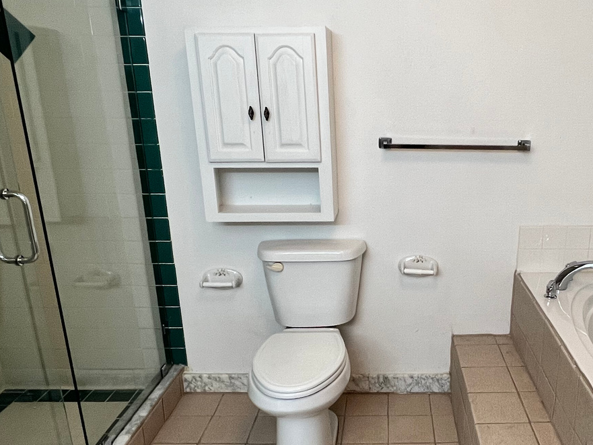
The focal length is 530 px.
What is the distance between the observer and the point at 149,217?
2.32 meters

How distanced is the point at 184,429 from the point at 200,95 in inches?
51.7

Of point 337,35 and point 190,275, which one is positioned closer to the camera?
point 337,35

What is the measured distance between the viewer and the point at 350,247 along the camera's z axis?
206 cm

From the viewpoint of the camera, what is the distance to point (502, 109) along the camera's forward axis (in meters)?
1.94

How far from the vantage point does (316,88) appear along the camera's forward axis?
6.28 feet

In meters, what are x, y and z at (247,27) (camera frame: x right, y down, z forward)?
(-0.14, -0.68, 1.97)

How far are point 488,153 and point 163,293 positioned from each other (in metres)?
1.48

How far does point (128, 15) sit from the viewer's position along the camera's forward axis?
2129mm

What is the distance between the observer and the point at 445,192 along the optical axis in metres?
2.05

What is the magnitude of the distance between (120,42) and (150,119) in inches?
11.2

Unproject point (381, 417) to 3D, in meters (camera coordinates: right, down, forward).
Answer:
(0.37, 0.82, 2.15)

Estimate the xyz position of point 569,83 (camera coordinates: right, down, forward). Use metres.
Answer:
(1.04, -0.52, 1.87)

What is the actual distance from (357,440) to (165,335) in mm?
971

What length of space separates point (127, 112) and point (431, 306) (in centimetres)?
142

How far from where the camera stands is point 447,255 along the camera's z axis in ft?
6.93

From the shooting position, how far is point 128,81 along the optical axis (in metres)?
2.19

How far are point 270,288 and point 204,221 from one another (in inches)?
15.8

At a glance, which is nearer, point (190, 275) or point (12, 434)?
point (12, 434)

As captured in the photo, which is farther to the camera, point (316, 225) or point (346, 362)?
point (316, 225)

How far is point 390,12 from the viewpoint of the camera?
1.94 metres
